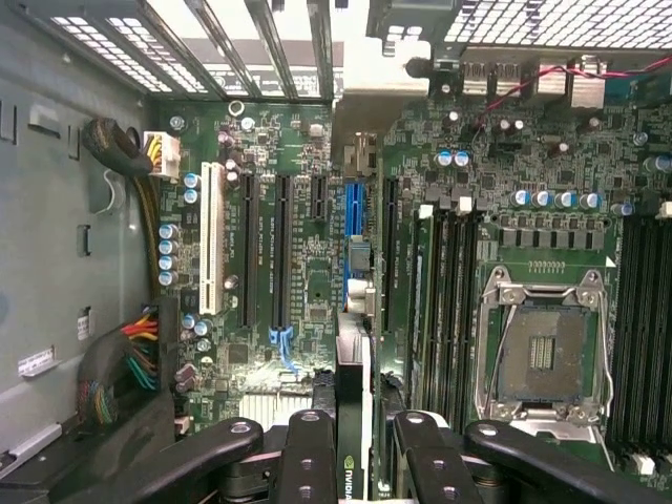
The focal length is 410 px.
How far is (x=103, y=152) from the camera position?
0.590ft

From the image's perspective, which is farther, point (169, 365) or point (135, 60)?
point (169, 365)

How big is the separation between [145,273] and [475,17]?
218 mm

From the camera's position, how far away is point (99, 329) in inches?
7.95

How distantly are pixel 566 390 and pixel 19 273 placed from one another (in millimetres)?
284

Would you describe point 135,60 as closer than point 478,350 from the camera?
Yes

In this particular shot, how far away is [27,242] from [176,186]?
0.324 ft

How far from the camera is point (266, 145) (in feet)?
0.796

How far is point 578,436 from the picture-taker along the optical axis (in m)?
0.240

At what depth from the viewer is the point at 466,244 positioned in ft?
0.793

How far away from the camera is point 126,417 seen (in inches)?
7.46

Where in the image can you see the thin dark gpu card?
(353, 369)

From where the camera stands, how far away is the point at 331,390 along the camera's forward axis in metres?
0.136

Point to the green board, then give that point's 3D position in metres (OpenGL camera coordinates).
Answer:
(316, 293), at (-0.011, -0.022, -0.247)

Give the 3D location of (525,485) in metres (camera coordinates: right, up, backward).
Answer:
(0.042, -0.050, -0.090)

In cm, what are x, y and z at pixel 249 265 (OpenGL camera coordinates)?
(-5.1, -0.5, -24.5)

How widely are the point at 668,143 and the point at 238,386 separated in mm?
293

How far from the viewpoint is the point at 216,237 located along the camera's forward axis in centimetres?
23.5
